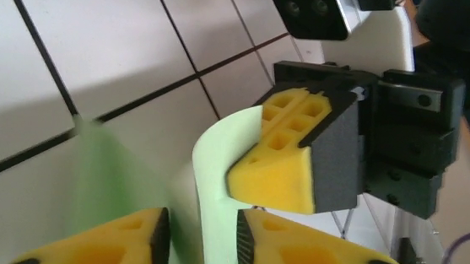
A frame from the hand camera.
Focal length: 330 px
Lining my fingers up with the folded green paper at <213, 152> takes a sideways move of 0.005m to the right.
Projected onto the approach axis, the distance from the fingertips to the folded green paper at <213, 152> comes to 0.051m.
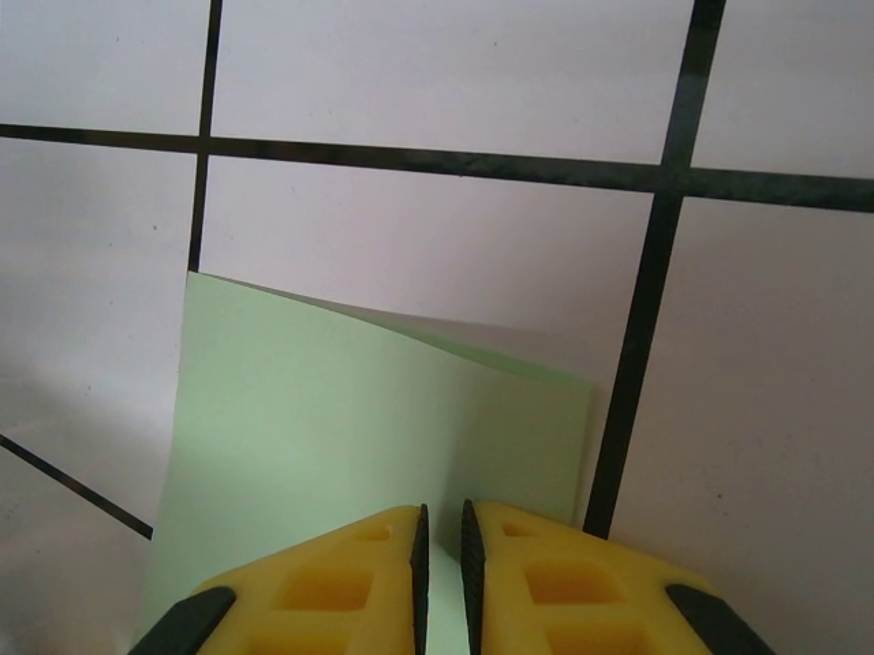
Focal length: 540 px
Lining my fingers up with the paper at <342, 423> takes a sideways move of 0.021m to the left.
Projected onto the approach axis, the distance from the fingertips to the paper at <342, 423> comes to 0.020m.
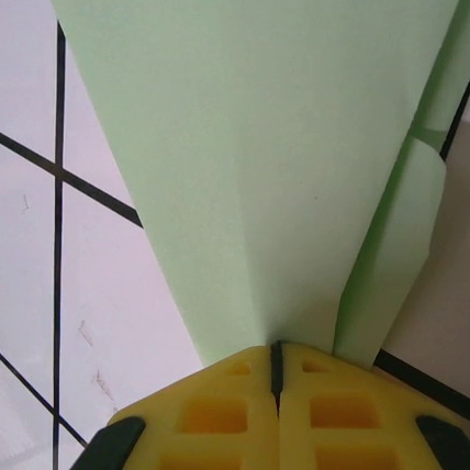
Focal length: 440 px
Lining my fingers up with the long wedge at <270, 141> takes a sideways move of 0.002m to the left.
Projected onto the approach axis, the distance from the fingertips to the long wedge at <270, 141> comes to 0.009m.
